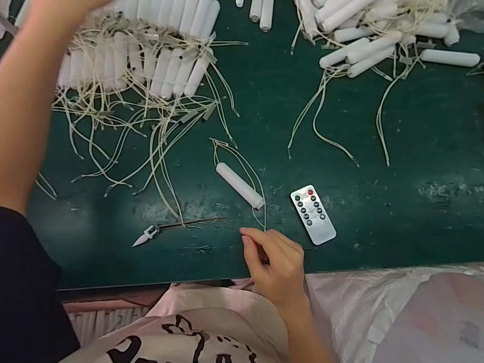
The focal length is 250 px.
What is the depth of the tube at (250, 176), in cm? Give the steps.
Opposite edges: (209, 137), (267, 216)
Physical span parallel to the image plane: about 14.8 cm
Apparent span = sqrt((267 - 209)^2 + (216 - 137)^2) = 98 px
Depth = focal length * physical span / apparent span = 250 * 14.8 / 98 = 37.8 cm
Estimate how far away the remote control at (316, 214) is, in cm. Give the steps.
Opposite edges: (300, 188), (327, 242)
Physical span parallel to the image plane: about 8.9 cm
Apparent span = sqrt((327 - 300)^2 + (242 - 188)^2) = 60 px
Depth = focal length * physical span / apparent span = 250 * 8.9 / 60 = 37.1 cm
